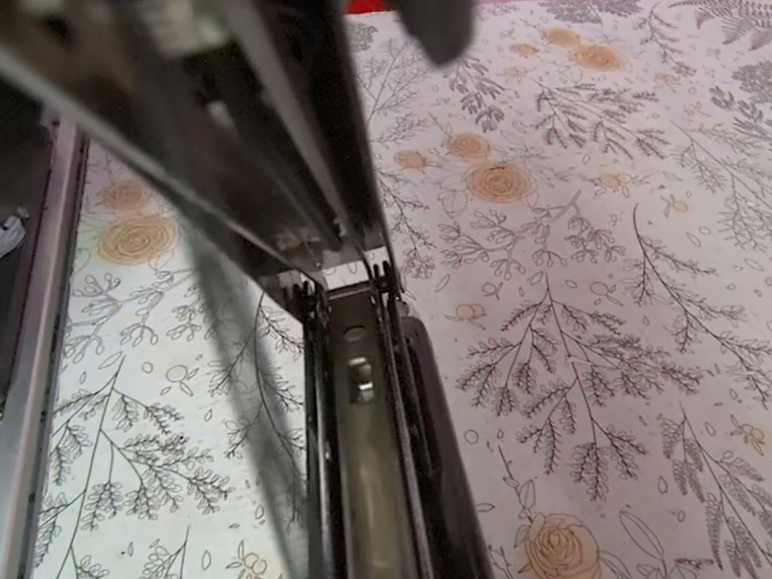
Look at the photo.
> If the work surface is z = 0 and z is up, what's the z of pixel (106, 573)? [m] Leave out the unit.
0.000
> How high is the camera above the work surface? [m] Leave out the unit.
0.221
